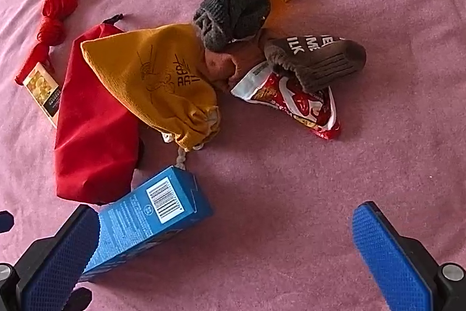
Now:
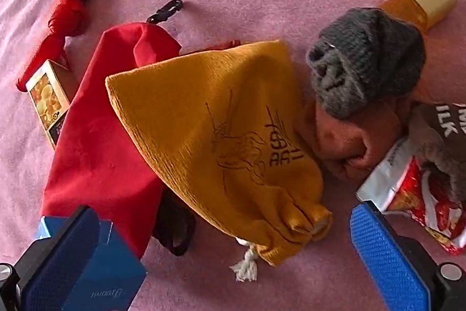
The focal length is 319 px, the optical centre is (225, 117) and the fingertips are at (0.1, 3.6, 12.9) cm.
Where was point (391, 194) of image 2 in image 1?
[255, 90]
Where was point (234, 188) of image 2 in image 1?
[157, 100]
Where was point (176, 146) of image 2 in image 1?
[120, 73]
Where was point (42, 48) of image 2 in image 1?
[33, 54]
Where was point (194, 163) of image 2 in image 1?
[130, 82]
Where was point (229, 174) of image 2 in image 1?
[153, 94]
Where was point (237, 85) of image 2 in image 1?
[156, 43]
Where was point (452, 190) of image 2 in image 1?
[299, 82]
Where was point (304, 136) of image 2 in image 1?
[201, 70]
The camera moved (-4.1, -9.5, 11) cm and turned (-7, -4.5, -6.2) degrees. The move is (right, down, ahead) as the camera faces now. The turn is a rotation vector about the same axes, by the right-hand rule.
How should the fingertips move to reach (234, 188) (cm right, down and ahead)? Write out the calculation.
Match in image 1: (157, 100)
Lens distortion: small
With the camera's turn undone = (157, 100) rotated by (7, 4.5, 6.2) degrees = (186, 55)
Disparity in y = 55 - 188 = -133 px
Pixels from centre = 55 - 117 = -62 px
Depth = (focal length · move down - pixels from centre · move ahead) / disparity = (319 · (-9.5) - (-62) · 11) / (-133) = (-3030.5 - (-682)) / (-133) = -2348.5 / (-133) = 17.7 cm
Right of the camera = (x - centre x) · depth / focal length = (234 - 225) · 17.7 / 319 = 0.5 cm
Down from the camera = (y - centre y) · depth / focal length = (188 - 117) · 17.7 / 319 = 3.9 cm
From the fingertips = (right, down, depth) - fingertips = (0.5, 3.9, 17.7) - (0.1, 3.6, 12.9) = (0.4, 0.3, 4.8) cm
Between the fingers? no
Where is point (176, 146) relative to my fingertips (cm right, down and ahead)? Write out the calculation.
Match in image 1: (120, 73)
Lens distortion: small
With the camera's turn undone = (120, 73) rotated by (7, 4.5, 6.2) degrees = (152, 24)
Disparity in y = 24 - 146 = -122 px
Pixels from centre = 24 - 117 = -93 px
Depth = (focal length · move down - pixels from centre · move ahead) / disparity = (319 · (-9.5) - (-93) · 11) / (-122) = (-3030.5 - (-1023)) / (-122) = -2007.5 / (-122) = 16.5 cm
Right of the camera = (x - centre x) · depth / focal length = (176 - 225) · 16.5 / 319 = -2.5 cm
Down from the camera = (y - centre y) · depth / focal length = (146 - 117) · 16.5 / 319 = 1.5 cm
From the fingertips = (right, down, depth) - fingertips = (-2.5, 1.5, 16.5) - (0.1, 3.6, 12.9) = (-2.6, -2.1, 3.6) cm
Between the fingers? no
